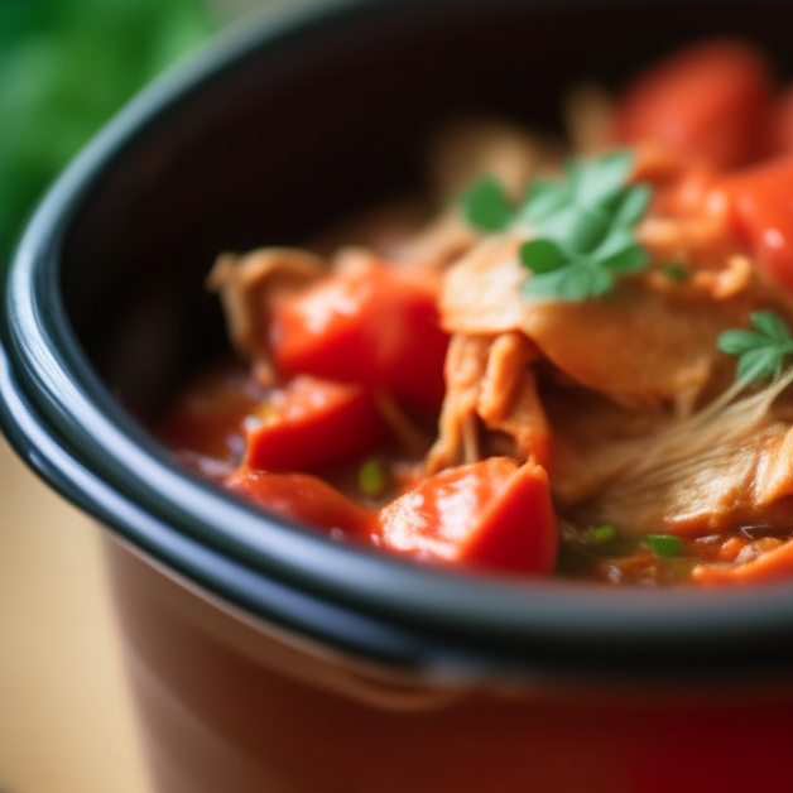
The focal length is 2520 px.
**Quick one: depth of the shredded chicken piece seen at [613, 326]?**
The shredded chicken piece seen at [613, 326] sits about 0.381 m away.

